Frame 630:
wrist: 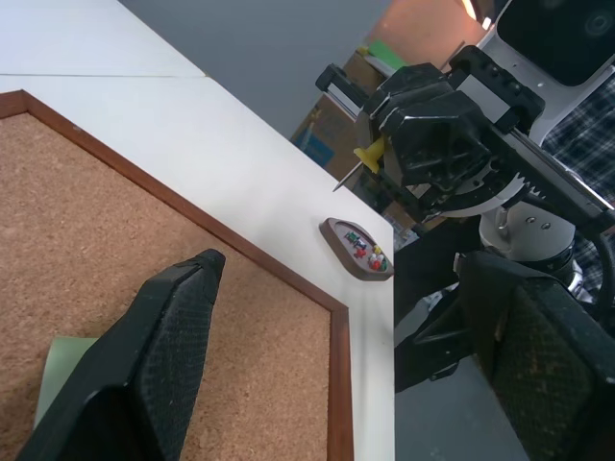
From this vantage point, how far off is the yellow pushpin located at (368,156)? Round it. 0.12 m or so.
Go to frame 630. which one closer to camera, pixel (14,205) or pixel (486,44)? Pixel (486,44) is nearer the lens.
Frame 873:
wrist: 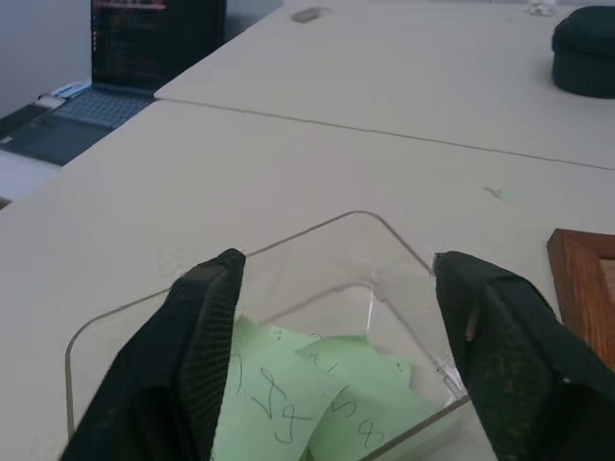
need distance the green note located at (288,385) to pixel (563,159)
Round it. Approximately 0.29 m.
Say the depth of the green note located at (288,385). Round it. That's 0.17 m.
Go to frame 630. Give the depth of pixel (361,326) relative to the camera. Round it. Looks like 0.36 m.
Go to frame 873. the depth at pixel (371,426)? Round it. 0.17 m.
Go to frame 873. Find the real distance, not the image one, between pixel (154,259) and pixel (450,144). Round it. Straight line: 0.26 m.
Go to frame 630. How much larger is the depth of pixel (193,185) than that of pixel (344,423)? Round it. Something like 0.12 m.
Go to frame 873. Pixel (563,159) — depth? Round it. Its depth is about 0.31 m.
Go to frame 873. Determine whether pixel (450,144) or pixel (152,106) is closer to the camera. Pretty sure it's pixel (450,144).
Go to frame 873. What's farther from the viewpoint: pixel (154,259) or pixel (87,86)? My answer is pixel (87,86).
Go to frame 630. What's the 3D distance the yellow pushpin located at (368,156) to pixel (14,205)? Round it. About 0.18 m apart.
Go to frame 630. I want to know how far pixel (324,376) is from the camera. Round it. Its depth is about 0.25 m.
